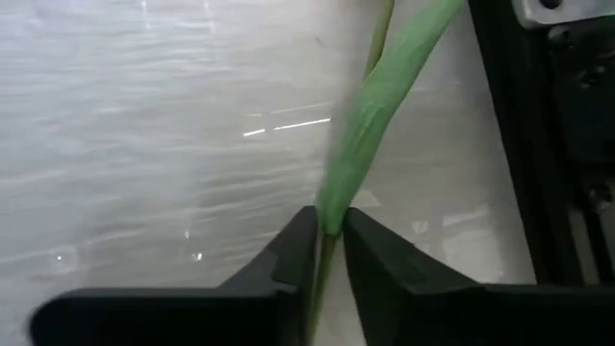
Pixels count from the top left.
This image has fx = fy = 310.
(1) Determine the lateral and vertical displacement of the end effector required to align it with the long leaf at pixel (331, 223) in the gripper's frame. (Unit: m)
Solution: left 0.003 meters, then up 0.005 meters
